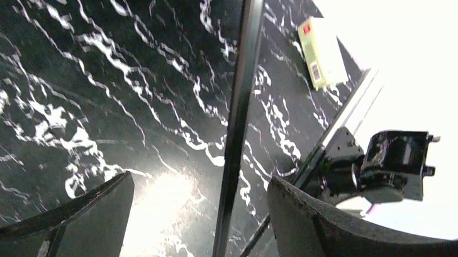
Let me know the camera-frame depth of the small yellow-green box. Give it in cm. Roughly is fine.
45 centimeters
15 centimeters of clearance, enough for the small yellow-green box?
yes
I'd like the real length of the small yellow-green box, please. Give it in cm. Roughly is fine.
12 centimeters
